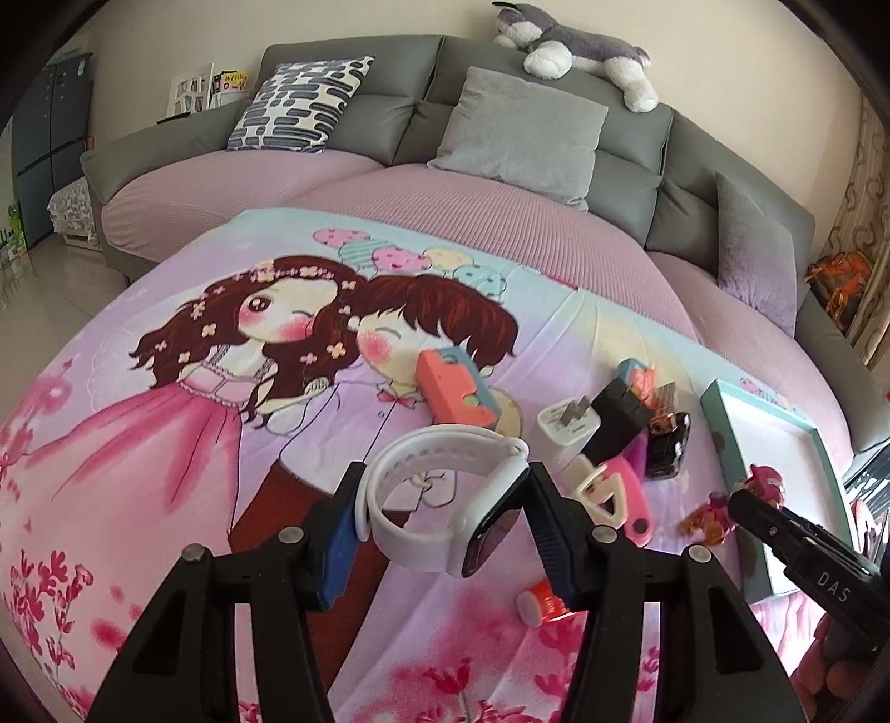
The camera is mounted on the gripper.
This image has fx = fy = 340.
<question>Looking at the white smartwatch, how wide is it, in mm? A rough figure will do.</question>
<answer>Roughly 51 mm.</answer>
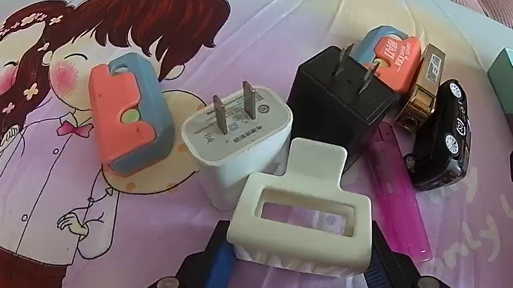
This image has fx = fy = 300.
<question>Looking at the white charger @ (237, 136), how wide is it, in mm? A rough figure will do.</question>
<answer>Roughly 43 mm.</answer>
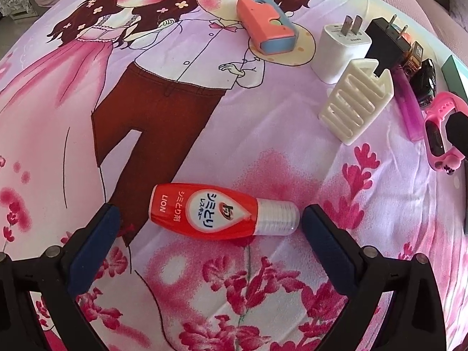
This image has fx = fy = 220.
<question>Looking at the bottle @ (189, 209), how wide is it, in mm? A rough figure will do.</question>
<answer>Roughly 25 mm.</answer>
